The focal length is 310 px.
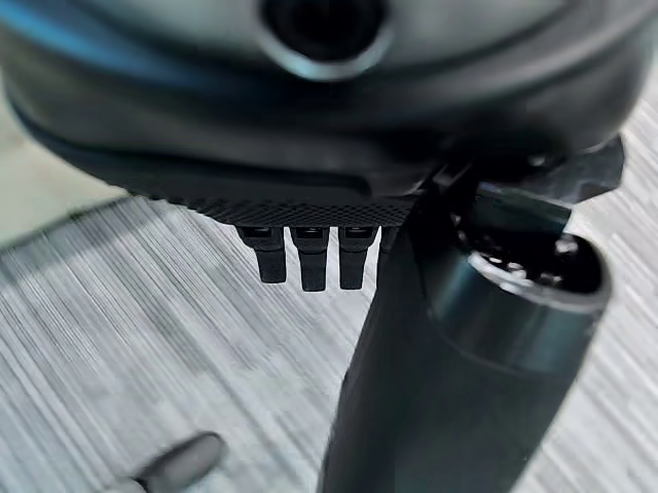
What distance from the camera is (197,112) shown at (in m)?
0.049

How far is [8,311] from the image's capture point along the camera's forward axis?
557mm

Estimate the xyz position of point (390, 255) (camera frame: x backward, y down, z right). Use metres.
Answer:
(-0.072, -0.001, 0.011)

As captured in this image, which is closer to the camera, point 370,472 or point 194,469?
point 370,472

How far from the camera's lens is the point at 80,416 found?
538 millimetres

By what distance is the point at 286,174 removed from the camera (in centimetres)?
6.0

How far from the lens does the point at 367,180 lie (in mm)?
61

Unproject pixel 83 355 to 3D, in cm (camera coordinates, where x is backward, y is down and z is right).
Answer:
(-56.7, 17.7, -47.4)

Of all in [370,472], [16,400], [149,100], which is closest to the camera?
[149,100]

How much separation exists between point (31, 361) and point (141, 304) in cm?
19.4

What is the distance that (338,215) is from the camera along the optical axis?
83 millimetres

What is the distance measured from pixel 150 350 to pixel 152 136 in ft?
2.166

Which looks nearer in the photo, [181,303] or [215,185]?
[215,185]

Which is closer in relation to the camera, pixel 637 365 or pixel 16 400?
pixel 16 400

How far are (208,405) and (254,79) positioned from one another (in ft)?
2.159

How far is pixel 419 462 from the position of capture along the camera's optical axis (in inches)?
2.73

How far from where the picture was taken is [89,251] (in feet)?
2.029

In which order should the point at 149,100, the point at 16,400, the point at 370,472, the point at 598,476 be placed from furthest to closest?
the point at 598,476 → the point at 16,400 → the point at 370,472 → the point at 149,100

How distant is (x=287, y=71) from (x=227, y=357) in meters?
0.646

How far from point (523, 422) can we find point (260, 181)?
0.230 feet

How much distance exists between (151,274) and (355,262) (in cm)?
61.2

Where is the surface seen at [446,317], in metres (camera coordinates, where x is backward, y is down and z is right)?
(-0.056, 0.011, 0.018)

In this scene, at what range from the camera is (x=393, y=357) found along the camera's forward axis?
67 millimetres
